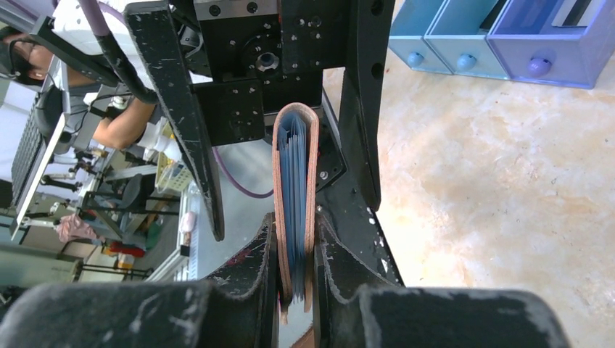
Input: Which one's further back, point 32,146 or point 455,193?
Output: Point 32,146 lies farther out.
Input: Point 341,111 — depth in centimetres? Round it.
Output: It's about 21 cm away.
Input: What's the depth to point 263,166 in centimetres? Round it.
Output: It's 68 cm away.
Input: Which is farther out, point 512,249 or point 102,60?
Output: It would be point 102,60.
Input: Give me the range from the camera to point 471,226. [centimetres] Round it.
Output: About 32 cm from the camera.
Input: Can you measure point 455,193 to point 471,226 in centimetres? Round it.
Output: Estimated: 4 cm.
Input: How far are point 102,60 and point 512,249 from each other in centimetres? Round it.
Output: ~53 cm
